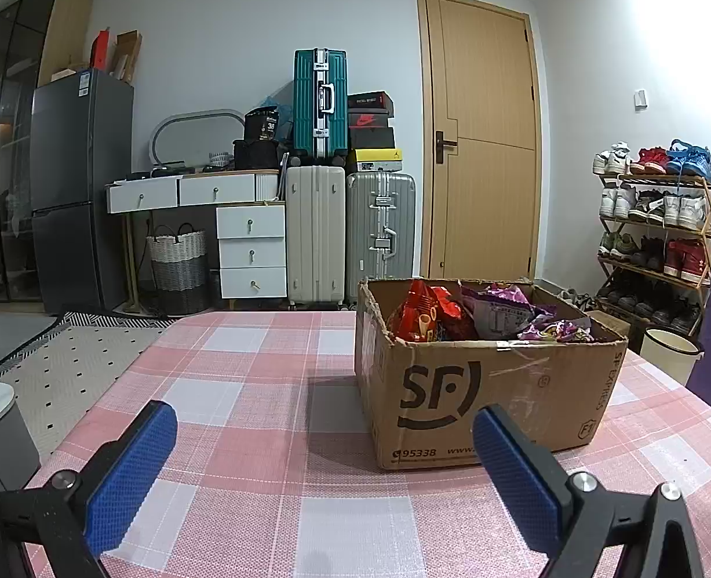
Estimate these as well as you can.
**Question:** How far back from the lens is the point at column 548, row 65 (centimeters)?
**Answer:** 214.0 centimeters

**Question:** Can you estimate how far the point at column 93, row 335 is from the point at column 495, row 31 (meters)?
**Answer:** 3.386 meters

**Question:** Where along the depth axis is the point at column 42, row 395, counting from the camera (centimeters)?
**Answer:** 90.2 centimeters

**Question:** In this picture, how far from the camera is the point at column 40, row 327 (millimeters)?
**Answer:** 1473 millimeters

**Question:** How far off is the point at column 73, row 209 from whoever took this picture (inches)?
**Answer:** 58.8 inches

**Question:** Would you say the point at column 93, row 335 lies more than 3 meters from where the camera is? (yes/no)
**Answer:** no

